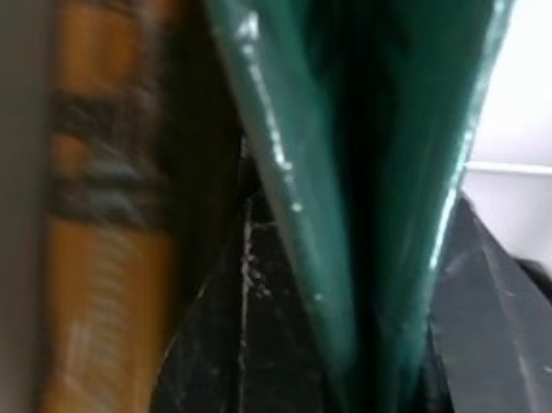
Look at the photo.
Question: How much is the distance from pixel (260, 260) to pixel (399, 367) in inches?
Answer: ~0.6 in

Question: Depth reading at pixel (399, 367) in inches?
Answer: ~2.6 in

Question: how far away is pixel (252, 267) from pixel (299, 383)
In inches, please.
Answer: ~0.5 in

Question: How long would a straight line from pixel (395, 285) to pixel (491, 385) be in inches?
Answer: ~0.5 in

